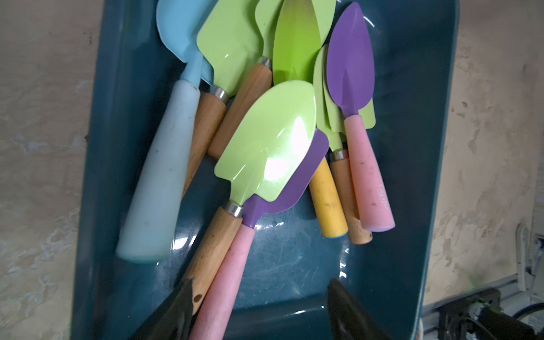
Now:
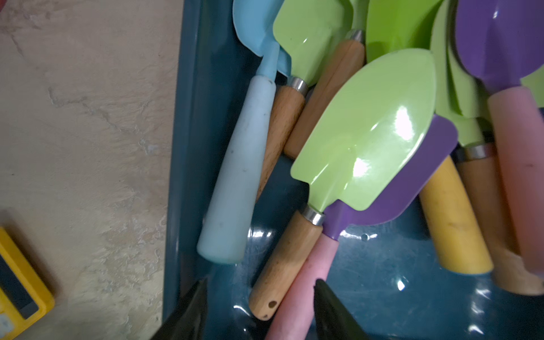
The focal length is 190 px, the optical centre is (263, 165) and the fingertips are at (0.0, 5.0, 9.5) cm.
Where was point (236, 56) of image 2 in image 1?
[157, 57]
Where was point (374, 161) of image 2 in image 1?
[280, 161]
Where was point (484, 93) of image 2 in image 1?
[342, 116]
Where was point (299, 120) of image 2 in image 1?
[221, 125]
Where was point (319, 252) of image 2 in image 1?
[240, 240]
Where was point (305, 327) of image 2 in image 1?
[229, 310]
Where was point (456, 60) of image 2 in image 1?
[328, 93]
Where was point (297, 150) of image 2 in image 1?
[220, 151]
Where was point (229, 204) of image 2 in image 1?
[154, 200]
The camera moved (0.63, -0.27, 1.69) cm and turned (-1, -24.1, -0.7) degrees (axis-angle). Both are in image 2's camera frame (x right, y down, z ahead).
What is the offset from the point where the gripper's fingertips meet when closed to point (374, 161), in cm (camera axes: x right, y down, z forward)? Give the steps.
In image 1: (280, 161)
Lens distortion: small
Without the rotation = (280, 161) rotated by (1, 24.1, 0.7) degrees = (369, 158)
Disparity in x = 369 − 374 = -5 px, too small to triangulate
Estimated depth ≈ 12.1 cm
Right of the camera = (x − centre x) × depth ÷ focal length = (374 − 263) × 12.1 ÷ 190 = 7.1 cm
Down from the camera = (y − centre y) × depth ÷ focal length = (161 − 165) × 12.1 ÷ 190 = -0.3 cm
Offset = (right, down, depth) − fingertips = (7.1, -0.3, 12.1) − (0.0, 5.0, 9.5) = (7.1, -5.3, 2.6) cm
If I closed now, would that point be between the fingertips? no
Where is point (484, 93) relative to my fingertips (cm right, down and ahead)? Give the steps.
In image 1: (342, 116)
Lens distortion: small
Without the rotation = (342, 116) rotated by (1, 24.1, 0.7) degrees = (466, 97)
Disparity in x = 466 − 484 = -18 px
Pixels from centre = 466 − 263 = 203 px
Depth = (focal length × move right − pixels from centre × move ahead) ÷ disparity = (190 × 0.63 − 203 × 1.69) ÷ (-18) = (119.7 − 343.07) ÷ (-18) = -223.37 ÷ (-18) = 12.4 cm
Right of the camera ≈ 14.5 cm
Down from the camera ≈ -4.4 cm
Offset = (right, down, depth) − fingertips = (14.5, -4.4, 12.4) − (0.0, 5.0, 9.5) = (14.5, -9.4, 2.9) cm
If I closed now, would that point be between the fingertips? no
